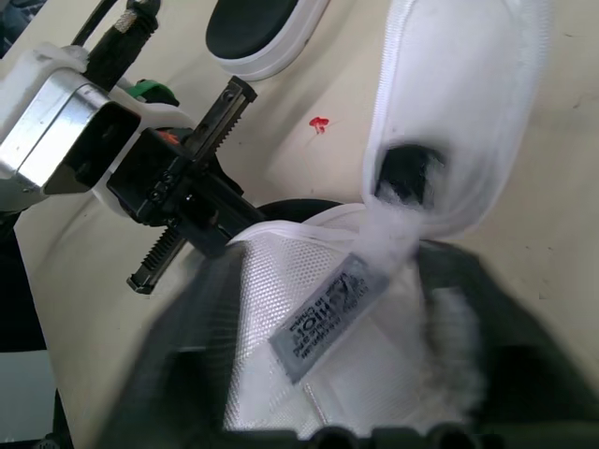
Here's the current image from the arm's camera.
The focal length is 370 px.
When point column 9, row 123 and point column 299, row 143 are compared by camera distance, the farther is point column 299, row 143.
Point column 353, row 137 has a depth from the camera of 195 millimeters.
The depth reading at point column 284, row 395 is 100 millimeters.
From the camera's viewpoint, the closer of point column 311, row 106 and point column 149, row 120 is point column 149, row 120.
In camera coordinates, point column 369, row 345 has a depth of 100 millimeters.
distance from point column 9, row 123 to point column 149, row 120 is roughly 55 millimeters
